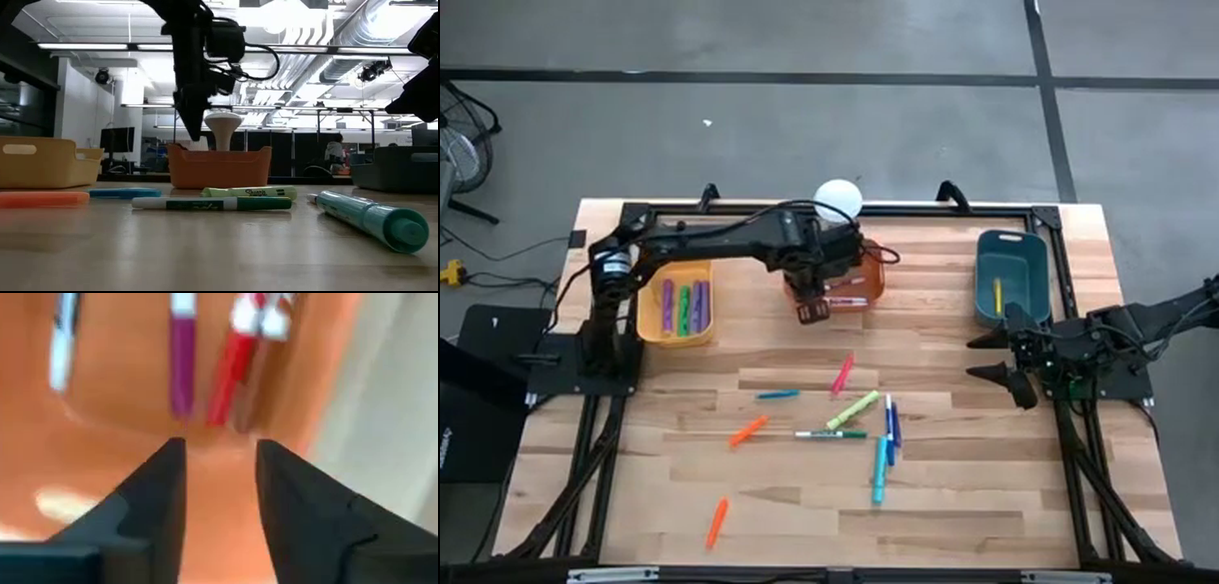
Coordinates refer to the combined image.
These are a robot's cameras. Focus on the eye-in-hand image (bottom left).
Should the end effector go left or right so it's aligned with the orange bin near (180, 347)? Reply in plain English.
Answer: Should be left.
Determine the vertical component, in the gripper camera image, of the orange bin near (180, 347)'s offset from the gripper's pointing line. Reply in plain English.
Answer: You need 0.9 cm up.
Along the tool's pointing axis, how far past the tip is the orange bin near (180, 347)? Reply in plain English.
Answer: Estimated 8.6 cm.
